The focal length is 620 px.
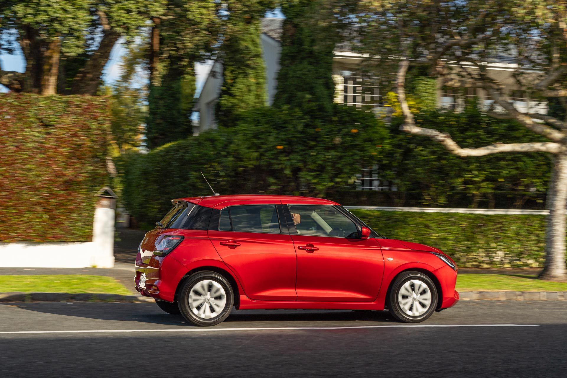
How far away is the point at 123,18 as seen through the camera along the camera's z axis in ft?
53.5

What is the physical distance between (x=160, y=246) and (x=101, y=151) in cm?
728

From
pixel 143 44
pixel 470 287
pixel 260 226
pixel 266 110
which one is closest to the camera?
pixel 260 226

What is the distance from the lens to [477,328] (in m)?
8.29

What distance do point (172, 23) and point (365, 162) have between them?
7.42 meters

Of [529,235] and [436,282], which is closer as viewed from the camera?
[436,282]

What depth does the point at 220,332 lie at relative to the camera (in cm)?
752

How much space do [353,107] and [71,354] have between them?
11.4 meters

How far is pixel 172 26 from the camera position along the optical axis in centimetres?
1873

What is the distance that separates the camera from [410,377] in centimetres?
554

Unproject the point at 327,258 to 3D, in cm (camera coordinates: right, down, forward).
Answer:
(59, 93, 824)

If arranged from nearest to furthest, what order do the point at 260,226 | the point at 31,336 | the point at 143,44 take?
the point at 31,336
the point at 260,226
the point at 143,44

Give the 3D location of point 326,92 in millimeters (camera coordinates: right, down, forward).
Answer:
(1159, -2584, 16547)

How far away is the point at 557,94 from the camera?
14250 mm

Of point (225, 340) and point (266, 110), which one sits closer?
point (225, 340)

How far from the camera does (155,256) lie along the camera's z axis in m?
8.06

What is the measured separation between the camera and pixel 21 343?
262 inches

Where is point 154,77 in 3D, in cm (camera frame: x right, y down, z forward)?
(-476, -411, 2275)

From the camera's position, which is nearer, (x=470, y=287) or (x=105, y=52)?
(x=470, y=287)

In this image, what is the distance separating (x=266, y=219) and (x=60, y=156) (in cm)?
780

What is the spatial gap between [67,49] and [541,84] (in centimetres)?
1152

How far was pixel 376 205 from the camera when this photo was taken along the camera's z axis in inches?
720

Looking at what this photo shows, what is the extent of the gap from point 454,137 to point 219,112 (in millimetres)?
7727
